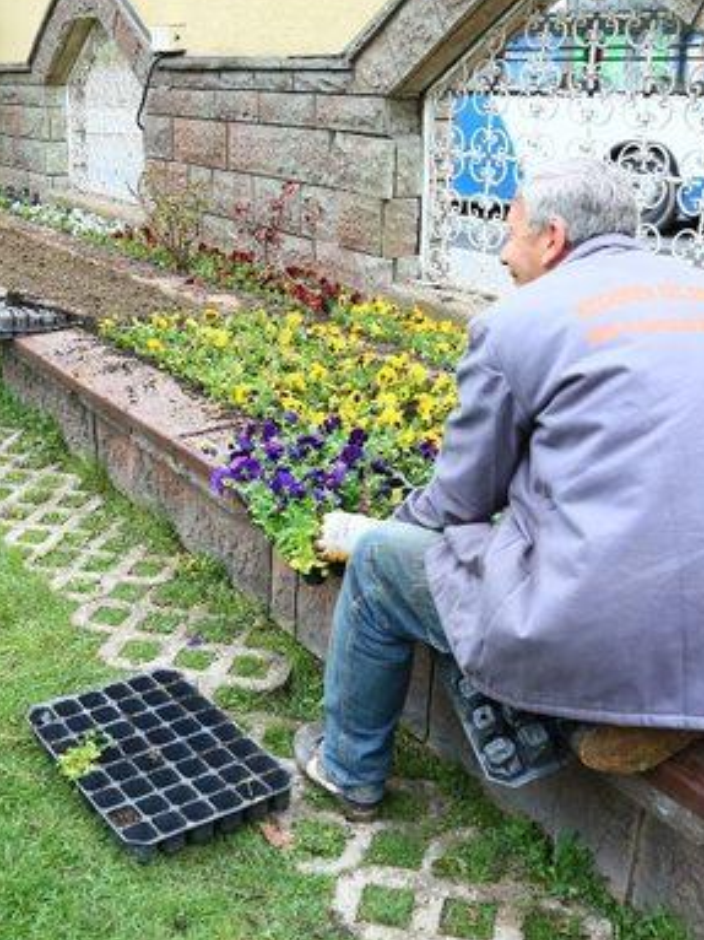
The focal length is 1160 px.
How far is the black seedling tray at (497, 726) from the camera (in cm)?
254.1
